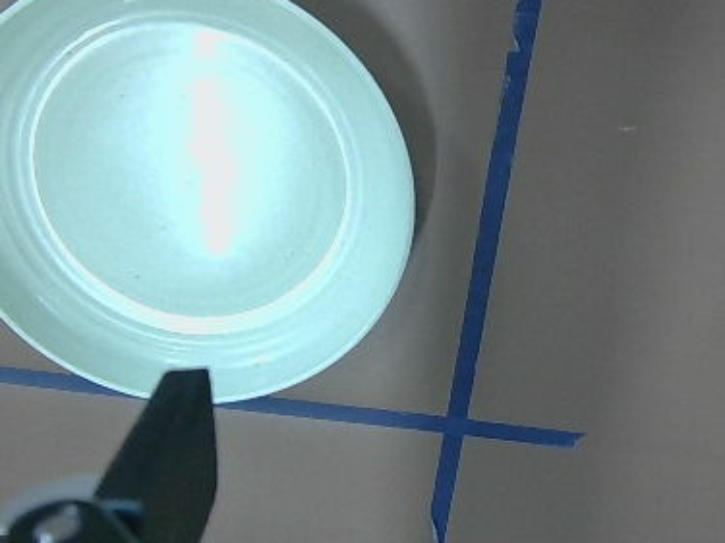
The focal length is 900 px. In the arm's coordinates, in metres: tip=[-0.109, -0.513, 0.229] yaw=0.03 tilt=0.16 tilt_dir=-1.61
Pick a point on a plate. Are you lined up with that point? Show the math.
Plate: at (173, 167)
Going straight down, the gripper lands at: (461, 64)
Offset right in the picture ≈ -0.124 m
Offset up in the picture ≈ -0.041 m
Picture right, in the arm's axes = (cos(yaw), sin(yaw)) = (cos(0.03), sin(0.03)) = (1.000, 0.030)
Picture up, in the arm's axes = (-sin(yaw), cos(yaw)) = (-0.030, 1.000)
Move = offset right · picture right + offset up · picture up = -0.124 · (1.000, 0.030) + (-0.041) · (-0.030, 1.000) = (-0.123, -0.045) m
Goal = tip + move = (-0.109, -0.513) + (-0.123, -0.045) = (-0.232, -0.558) m
Length of the move = √((-0.123)² + (-0.045)²) = 0.131 m
Lined up (within 0.02 m)? 0.131 ≥ 0.02, so no
